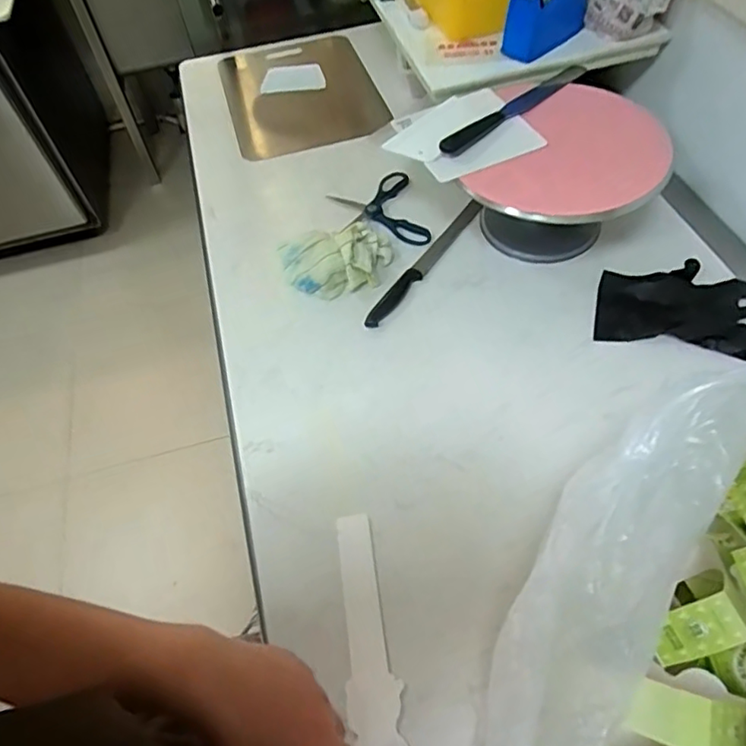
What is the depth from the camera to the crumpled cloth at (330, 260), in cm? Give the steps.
Opposite edges: (284, 278), (391, 242)
Actual size across the line of sight ≈ 16.8 cm
Apparent size = sqrt((391 - 284)^2 + (278 - 242)^2) = 113 px
Focal length ≈ 560 px
Distance from the camera = focal length * actual size / apparent size = 560 * 16.8 / 113 = 83.3 cm
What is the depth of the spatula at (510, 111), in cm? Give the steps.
Opposite edges: (440, 153), (584, 67)
Actual size across the line of sight ≈ 23.7 cm
Apparent size = sqrt((584 - 440)^2 + (153 - 67)^2) = 168 px
Distance from the camera = focal length * actual size / apparent size = 560 * 23.7 / 168 = 79.0 cm
